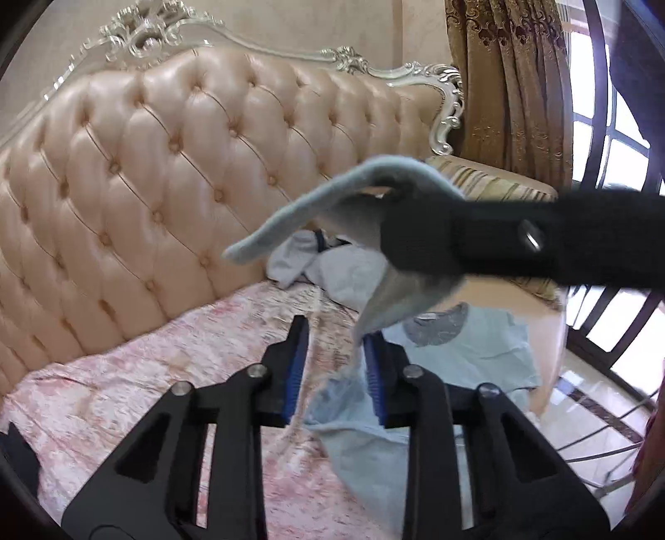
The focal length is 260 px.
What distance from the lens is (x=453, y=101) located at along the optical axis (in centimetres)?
75.5

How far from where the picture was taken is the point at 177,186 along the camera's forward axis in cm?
44.9

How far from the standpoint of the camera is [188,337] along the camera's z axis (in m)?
0.46

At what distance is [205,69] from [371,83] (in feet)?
1.81

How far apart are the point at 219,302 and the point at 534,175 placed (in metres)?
1.07

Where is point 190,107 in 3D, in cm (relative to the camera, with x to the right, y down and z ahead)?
(-29.7, -33.5, 39.2)

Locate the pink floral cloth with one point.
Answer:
[125,398]

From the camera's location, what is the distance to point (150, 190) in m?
0.41

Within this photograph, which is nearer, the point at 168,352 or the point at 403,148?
the point at 168,352

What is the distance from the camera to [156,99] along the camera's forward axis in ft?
1.10

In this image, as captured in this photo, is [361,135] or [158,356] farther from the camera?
[361,135]

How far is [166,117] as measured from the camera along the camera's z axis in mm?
368

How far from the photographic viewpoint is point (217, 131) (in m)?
0.45

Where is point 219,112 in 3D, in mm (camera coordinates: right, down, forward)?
(-247, -336, 436)

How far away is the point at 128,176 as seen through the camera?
14.43 inches

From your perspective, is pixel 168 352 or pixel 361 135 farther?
pixel 361 135

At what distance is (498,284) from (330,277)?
0.39 metres
